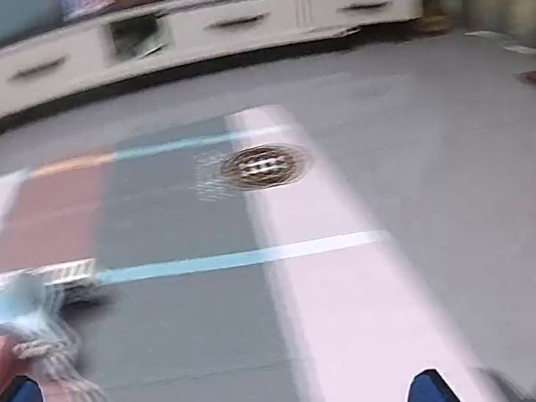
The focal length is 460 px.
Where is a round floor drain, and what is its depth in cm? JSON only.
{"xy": [270, 165], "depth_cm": 46.2}
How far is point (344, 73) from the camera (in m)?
1.711
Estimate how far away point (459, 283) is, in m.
0.827
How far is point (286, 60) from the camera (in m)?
1.882
